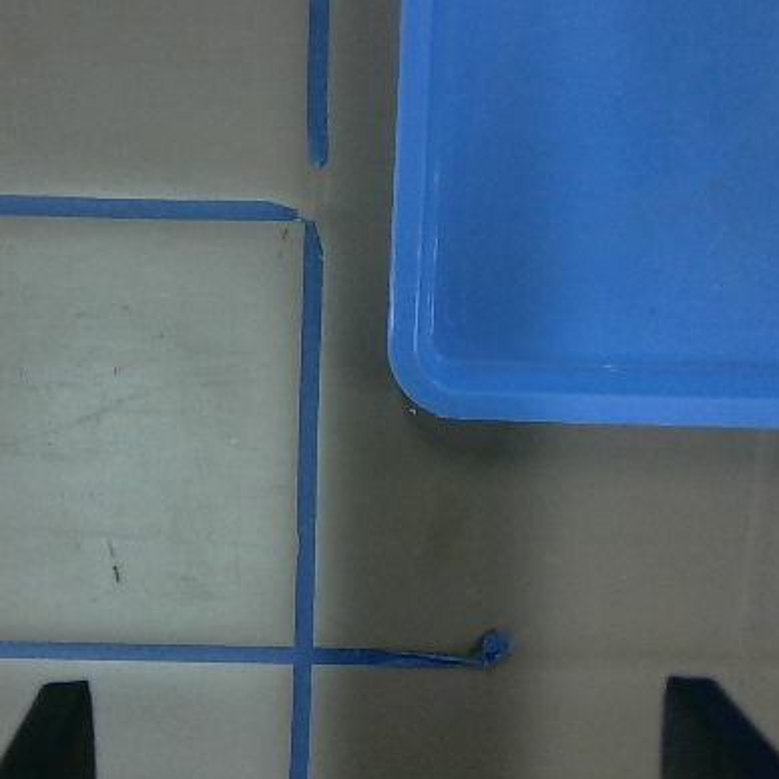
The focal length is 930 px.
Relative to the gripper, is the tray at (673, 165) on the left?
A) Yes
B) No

B)

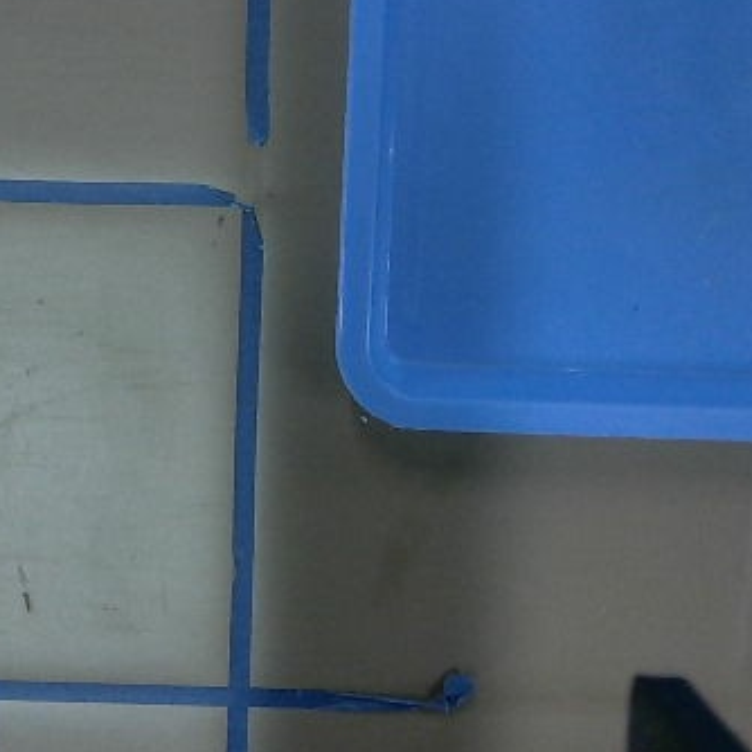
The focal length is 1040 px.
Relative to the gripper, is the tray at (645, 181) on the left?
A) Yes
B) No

B)

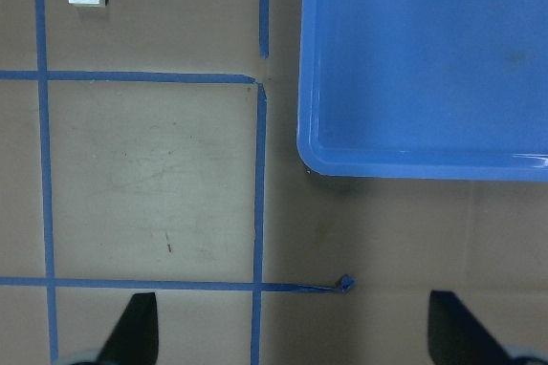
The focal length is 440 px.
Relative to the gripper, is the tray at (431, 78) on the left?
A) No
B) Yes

A)

